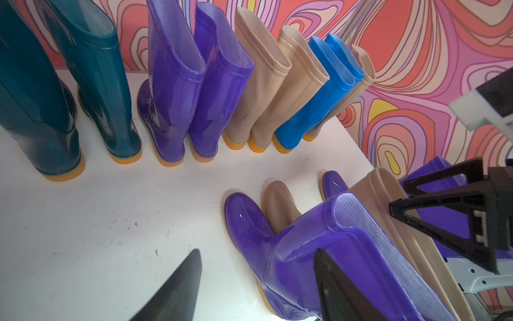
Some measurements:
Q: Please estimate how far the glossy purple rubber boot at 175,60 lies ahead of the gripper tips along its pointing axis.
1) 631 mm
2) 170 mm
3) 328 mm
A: 2)
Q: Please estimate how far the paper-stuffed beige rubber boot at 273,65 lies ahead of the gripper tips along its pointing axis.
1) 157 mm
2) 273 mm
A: 2)
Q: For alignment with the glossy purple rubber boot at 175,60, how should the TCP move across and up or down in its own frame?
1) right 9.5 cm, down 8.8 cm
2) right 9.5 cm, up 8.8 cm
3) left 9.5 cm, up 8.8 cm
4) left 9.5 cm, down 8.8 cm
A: 3)
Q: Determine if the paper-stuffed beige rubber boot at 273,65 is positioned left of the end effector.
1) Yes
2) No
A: 2)
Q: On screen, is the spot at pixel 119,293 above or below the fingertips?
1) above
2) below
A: 2)
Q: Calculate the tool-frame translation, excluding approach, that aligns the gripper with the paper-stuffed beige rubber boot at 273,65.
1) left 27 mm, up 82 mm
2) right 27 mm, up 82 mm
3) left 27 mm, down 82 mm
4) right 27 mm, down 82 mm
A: 2)
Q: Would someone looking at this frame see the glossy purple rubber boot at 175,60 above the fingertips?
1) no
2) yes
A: 2)
